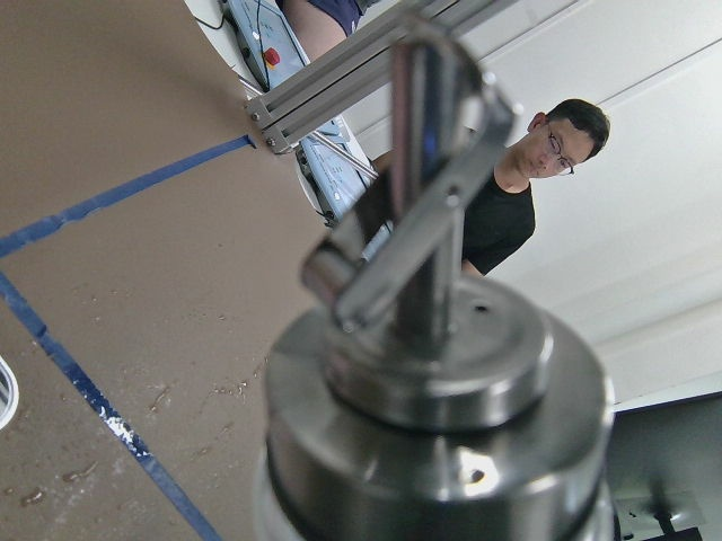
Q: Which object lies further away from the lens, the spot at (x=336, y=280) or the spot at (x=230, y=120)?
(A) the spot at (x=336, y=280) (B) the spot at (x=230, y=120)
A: (B) the spot at (x=230, y=120)
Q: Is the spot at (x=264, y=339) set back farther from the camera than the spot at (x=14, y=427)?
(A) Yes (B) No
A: (A) Yes
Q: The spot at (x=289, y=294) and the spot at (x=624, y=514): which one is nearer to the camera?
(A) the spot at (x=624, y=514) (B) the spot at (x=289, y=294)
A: (B) the spot at (x=289, y=294)
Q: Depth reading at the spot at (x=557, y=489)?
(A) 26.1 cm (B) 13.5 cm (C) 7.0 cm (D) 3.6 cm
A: (B) 13.5 cm
